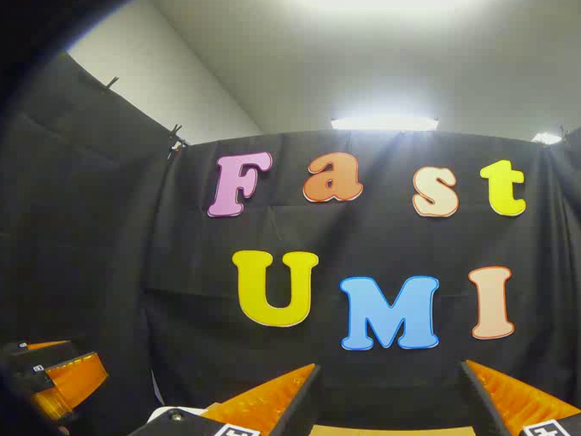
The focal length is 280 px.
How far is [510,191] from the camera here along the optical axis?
2.794 feet

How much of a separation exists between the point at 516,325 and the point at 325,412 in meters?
0.830

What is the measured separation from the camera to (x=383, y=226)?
0.958 m

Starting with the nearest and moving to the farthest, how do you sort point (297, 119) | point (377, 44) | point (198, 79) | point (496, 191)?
point (496, 191) → point (377, 44) → point (198, 79) → point (297, 119)

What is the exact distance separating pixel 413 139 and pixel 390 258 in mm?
609

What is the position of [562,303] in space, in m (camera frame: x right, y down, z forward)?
(0.958, 0.334, 0.574)

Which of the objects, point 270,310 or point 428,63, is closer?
point 270,310

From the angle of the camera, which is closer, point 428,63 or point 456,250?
point 456,250

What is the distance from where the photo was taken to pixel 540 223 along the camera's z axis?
2.461 feet

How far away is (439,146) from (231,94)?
2487 mm

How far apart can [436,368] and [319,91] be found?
9.151 feet

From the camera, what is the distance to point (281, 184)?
1127mm

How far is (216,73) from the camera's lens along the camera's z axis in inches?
94.26

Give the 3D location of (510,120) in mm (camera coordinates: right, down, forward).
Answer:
(2182, -1325, 2076)

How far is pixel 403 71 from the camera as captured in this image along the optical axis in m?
2.029

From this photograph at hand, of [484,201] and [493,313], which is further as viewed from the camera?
[484,201]

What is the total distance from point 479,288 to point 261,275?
2.642 ft

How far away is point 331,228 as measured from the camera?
98.7 cm

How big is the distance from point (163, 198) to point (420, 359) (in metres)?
1.345

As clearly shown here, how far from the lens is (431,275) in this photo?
0.844 m

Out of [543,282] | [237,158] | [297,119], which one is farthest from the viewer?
[297,119]

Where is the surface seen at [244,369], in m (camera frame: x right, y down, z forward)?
(-0.231, 0.639, 0.916)

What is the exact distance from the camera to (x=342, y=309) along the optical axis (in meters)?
0.896
